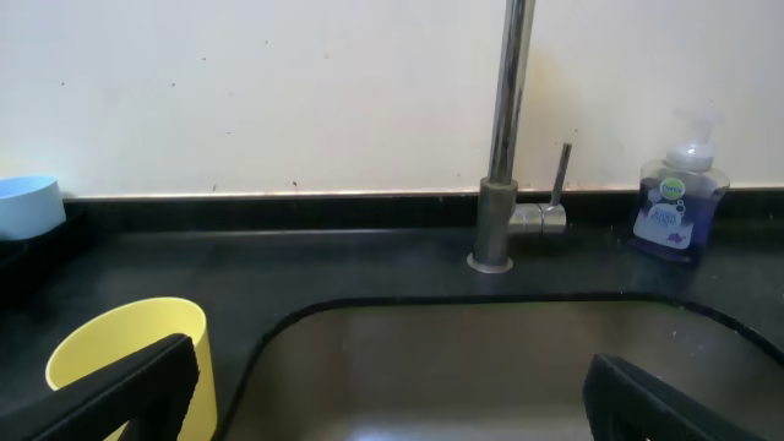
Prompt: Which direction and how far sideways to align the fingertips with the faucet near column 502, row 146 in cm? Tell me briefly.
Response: Maybe 10.2 cm to the right.

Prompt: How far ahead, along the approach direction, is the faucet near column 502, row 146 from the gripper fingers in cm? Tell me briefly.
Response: Approx. 30.7 cm.

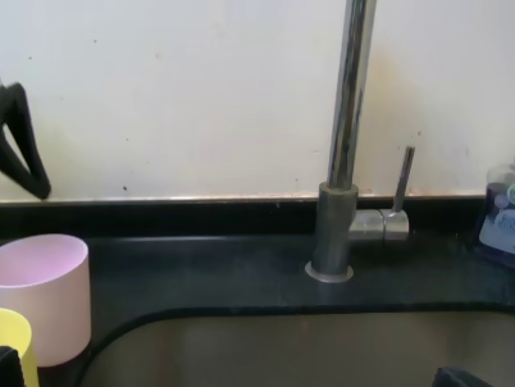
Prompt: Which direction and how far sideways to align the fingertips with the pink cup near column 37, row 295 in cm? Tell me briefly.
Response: Maybe 13.3 cm to the left.

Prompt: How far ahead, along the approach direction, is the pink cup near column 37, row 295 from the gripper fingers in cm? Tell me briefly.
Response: Approx. 16.3 cm.

